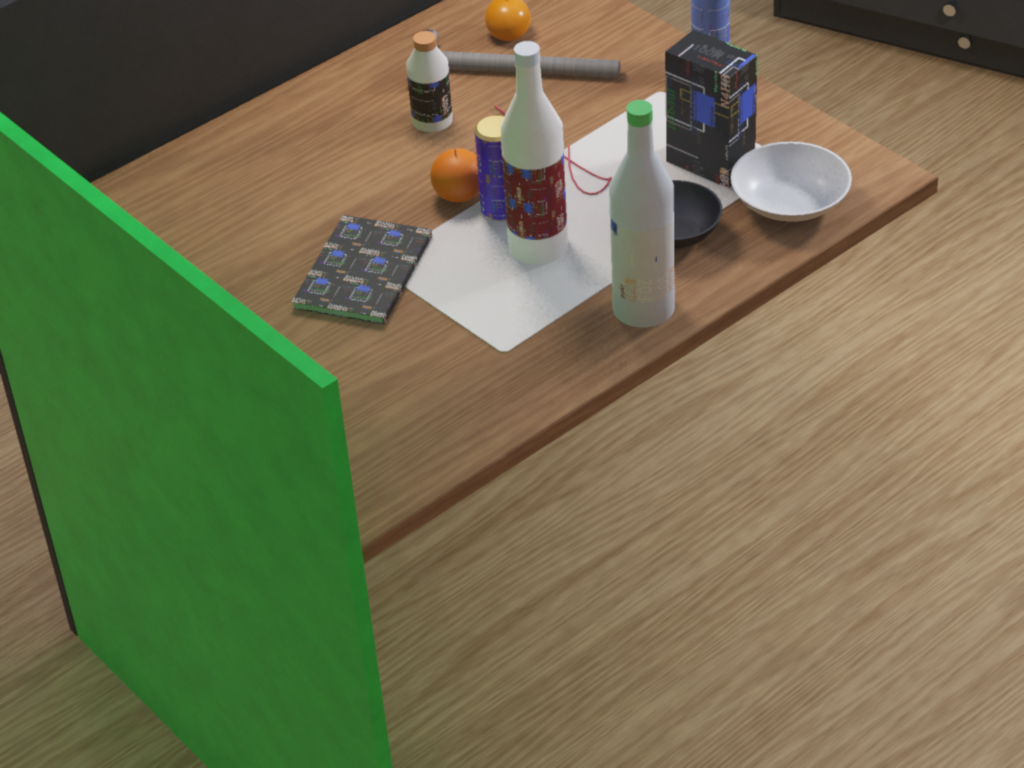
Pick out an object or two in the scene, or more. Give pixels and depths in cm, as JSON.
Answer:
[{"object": "box", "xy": [709, 106], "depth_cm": 295.5}]

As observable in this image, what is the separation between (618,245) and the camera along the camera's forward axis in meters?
2.761

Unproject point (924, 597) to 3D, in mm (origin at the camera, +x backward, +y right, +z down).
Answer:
(-3531, 627, 325)

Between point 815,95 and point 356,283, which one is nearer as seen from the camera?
point 356,283

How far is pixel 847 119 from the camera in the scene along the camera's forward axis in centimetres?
443.7

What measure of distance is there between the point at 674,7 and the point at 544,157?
2.017m

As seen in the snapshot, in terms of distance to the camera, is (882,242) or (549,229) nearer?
(549,229)

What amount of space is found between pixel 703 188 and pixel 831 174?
0.572 ft

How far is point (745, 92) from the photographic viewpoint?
2950 millimetres

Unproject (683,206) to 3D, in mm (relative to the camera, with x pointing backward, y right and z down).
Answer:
(-2979, 220, -228)

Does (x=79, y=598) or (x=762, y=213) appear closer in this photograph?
(x=762, y=213)

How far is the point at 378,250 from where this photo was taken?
2947 mm

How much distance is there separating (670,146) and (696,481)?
2.761 feet

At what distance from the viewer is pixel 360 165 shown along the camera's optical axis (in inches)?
122.19

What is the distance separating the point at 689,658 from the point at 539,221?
0.878 metres

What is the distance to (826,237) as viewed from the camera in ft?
9.644

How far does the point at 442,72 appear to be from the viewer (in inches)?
121.90

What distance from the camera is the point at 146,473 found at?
115.88 inches
